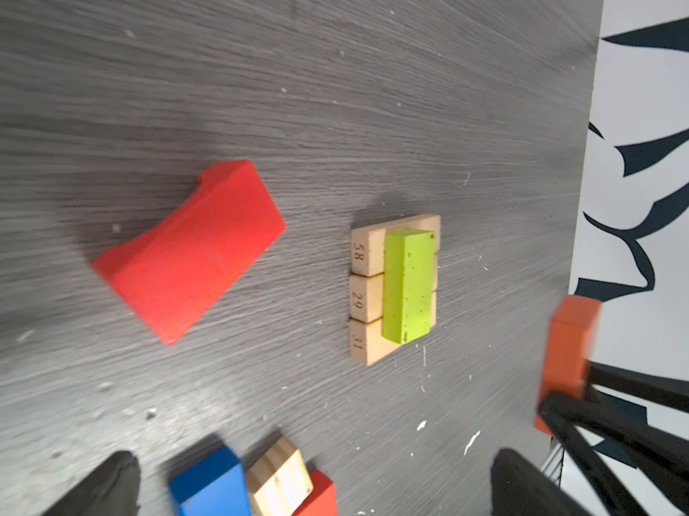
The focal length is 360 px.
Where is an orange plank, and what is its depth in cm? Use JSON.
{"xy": [568, 342], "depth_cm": 15.5}
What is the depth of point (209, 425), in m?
0.167
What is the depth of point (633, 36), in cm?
49.5
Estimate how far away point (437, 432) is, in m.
0.317
